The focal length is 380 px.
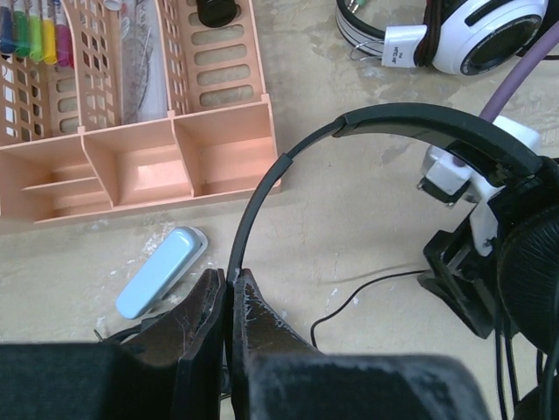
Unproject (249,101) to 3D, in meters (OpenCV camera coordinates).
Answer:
(-0.033, -0.115, 0.397)

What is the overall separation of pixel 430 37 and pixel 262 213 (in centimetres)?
22.1

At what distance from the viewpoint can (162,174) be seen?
1.210 feet

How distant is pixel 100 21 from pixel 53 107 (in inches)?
4.19

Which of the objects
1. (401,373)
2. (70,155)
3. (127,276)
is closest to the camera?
(401,373)

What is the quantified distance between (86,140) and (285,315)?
247 mm

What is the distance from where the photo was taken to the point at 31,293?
381 mm

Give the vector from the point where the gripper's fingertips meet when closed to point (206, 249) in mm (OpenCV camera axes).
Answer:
(-57, 15, 237)

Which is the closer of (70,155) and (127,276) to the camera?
(70,155)

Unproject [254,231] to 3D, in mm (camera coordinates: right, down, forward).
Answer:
(-26, 22, 386)

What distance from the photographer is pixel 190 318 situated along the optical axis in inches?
3.51

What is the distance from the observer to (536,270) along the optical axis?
0.455 feet

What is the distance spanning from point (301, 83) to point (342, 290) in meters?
0.219

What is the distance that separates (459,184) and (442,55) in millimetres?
188

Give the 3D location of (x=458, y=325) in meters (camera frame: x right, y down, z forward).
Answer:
(0.172, 0.112, 0.372)

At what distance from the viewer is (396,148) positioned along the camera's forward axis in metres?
0.393

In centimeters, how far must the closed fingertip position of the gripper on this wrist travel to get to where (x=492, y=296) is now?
19.2

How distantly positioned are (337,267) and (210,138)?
0.180m

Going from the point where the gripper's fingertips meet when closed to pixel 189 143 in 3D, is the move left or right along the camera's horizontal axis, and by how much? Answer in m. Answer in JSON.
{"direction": "left", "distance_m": 0.067}

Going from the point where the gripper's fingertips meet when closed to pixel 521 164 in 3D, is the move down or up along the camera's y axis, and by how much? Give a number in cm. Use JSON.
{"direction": "up", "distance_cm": 4.2}

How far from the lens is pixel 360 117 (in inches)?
5.22

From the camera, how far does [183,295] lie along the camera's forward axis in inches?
14.93

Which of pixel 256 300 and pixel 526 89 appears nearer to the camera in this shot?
pixel 256 300

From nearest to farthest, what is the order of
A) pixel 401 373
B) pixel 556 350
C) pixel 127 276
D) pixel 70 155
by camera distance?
1. pixel 401 373
2. pixel 556 350
3. pixel 70 155
4. pixel 127 276

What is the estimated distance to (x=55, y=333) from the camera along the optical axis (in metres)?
0.376

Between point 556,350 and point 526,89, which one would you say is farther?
point 526,89

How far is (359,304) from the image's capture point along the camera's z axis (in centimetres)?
37.6
